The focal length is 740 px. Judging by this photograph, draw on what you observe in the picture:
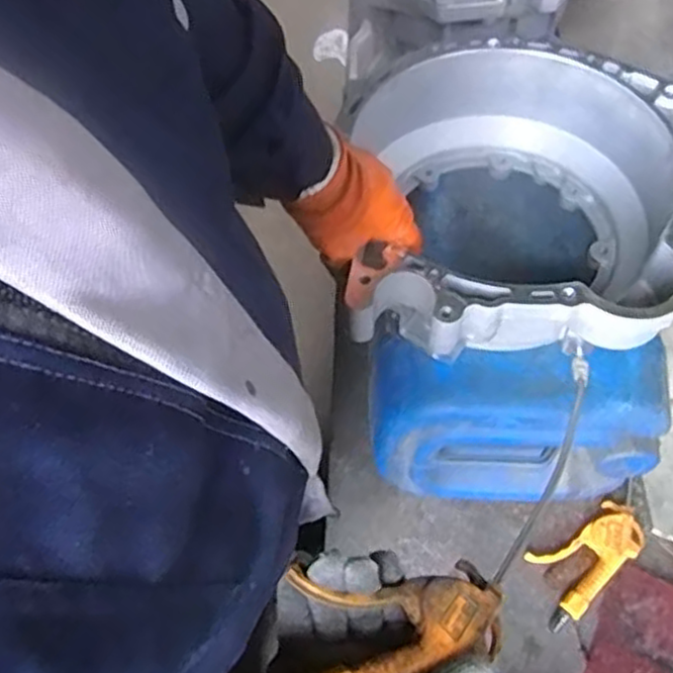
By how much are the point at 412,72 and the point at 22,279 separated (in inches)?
25.32

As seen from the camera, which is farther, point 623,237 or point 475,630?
point 623,237

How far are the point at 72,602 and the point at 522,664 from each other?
0.70 m

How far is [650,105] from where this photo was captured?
68.7 cm

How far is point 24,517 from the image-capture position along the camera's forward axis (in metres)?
0.17

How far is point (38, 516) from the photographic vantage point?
17.1 centimetres

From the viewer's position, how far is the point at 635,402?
2.174ft

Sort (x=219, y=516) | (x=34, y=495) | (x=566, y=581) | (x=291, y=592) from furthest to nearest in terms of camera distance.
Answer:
(x=566, y=581)
(x=291, y=592)
(x=219, y=516)
(x=34, y=495)

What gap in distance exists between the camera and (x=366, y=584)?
1.301 feet

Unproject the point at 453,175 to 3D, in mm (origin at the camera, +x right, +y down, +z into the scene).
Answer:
(128, -176, 806)

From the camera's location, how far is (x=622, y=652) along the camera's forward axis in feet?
2.49

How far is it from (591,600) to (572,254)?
1.230ft

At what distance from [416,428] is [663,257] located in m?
0.27

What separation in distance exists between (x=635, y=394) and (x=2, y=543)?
61.0 centimetres

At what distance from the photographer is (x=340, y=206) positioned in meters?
0.54

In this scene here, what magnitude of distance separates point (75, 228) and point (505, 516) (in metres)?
0.77

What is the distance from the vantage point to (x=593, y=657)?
760 mm

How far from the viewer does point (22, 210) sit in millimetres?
157

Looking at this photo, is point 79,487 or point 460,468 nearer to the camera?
point 79,487

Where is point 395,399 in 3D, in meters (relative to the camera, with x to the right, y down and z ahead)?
(0.057, 0.060, 0.700)

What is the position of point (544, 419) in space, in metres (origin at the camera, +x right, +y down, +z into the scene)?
(0.190, 0.076, 0.667)

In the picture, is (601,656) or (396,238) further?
(601,656)

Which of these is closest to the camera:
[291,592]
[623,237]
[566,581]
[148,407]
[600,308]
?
[148,407]
